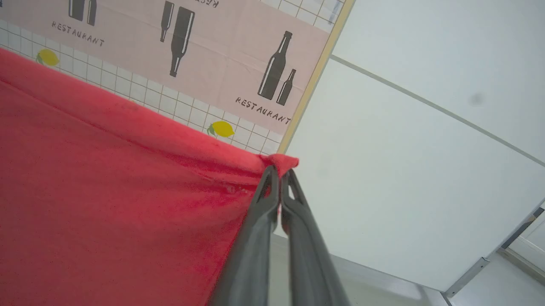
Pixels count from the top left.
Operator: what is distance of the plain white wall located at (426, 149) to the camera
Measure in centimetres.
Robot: 80.4 cm
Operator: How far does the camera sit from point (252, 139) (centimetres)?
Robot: 67.3 cm
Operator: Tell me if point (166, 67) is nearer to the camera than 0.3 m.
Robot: nope
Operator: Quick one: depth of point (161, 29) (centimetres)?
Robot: 57.6 cm
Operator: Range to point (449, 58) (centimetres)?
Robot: 67.9 cm
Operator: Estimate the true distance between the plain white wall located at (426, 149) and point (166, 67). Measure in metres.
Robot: 0.953 m
